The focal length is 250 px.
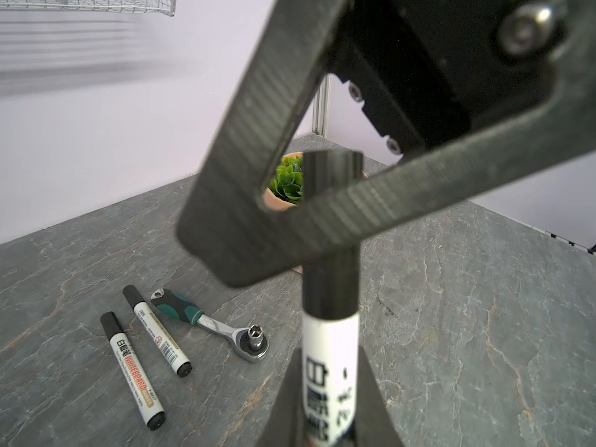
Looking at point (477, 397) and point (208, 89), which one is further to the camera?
point (208, 89)

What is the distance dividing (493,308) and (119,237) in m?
0.550

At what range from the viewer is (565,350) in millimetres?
274

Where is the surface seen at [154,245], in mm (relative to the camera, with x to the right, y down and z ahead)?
(-211, 30, 399)

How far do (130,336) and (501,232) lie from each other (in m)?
0.582

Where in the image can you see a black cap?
[331, 287]

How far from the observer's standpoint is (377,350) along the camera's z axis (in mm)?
280

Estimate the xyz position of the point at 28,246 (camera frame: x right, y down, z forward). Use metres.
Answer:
(-0.379, 0.031, 0.396)

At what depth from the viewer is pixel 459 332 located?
0.961 ft

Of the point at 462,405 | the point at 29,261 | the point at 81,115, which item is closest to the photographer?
the point at 462,405

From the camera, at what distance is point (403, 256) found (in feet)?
1.264

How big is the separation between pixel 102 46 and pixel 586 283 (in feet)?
2.675

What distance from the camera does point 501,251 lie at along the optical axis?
396mm

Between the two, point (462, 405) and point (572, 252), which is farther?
point (572, 252)

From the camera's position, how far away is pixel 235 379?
26.1cm

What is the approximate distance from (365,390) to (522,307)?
15.08 inches

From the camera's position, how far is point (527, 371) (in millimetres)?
258

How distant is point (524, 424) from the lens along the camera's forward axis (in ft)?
0.736

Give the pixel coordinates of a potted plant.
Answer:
[289, 182]
